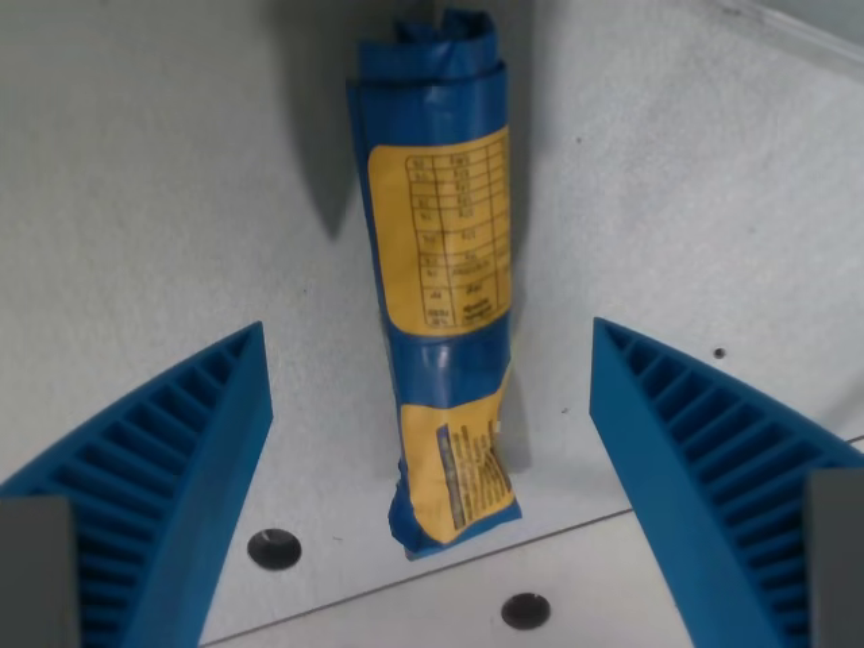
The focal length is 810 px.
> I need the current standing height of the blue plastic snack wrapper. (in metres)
approximately 0.03 m
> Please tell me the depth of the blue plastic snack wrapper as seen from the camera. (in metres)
approximately 0.18 m
